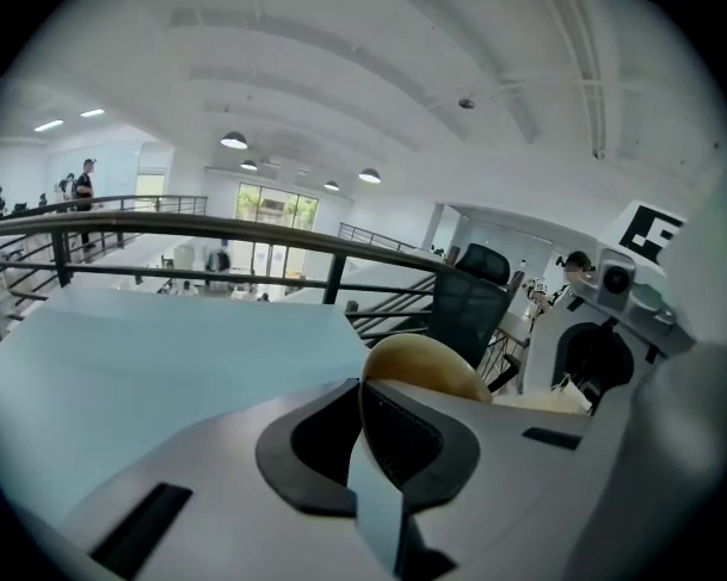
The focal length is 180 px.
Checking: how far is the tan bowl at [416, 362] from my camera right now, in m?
0.136 m
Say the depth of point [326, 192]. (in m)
6.458 m
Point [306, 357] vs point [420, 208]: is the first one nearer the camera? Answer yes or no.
yes
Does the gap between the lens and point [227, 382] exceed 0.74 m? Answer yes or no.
no
